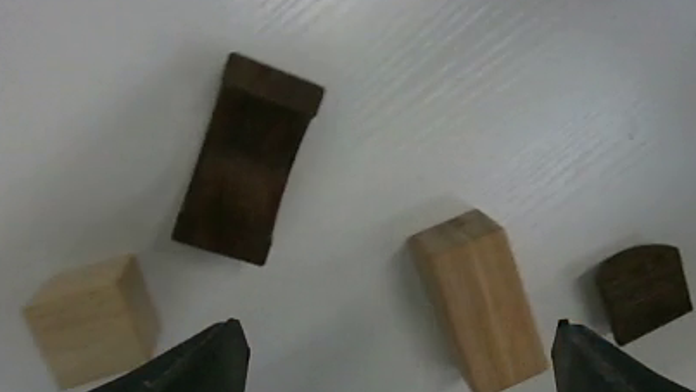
Would a 0.14 metres forward shift leave the gripper's fingertips short of the tan bar near (477,301)? True or false? -> False
Tell me which way the tan cube near (94,322) should move sideways to be centred in the frame. -> Right
Quick one: left or right to back the gripper off from the dark arch block near (247,159)? -> Right
